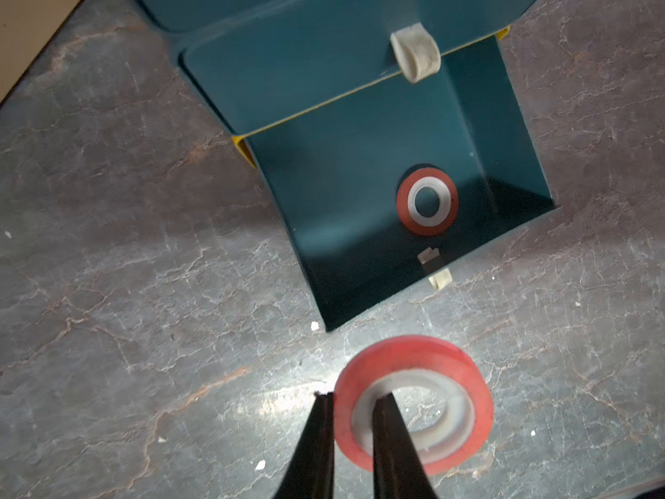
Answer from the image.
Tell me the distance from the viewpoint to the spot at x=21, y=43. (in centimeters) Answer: 20.5 centimeters.
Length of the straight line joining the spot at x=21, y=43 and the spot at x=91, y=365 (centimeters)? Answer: 21.7 centimeters.
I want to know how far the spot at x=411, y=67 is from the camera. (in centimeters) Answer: 12.6 centimeters.
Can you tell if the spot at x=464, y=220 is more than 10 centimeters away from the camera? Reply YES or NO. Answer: YES.
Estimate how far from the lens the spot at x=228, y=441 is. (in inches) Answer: 9.3 inches.
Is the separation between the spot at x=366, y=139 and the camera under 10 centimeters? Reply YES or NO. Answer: NO.
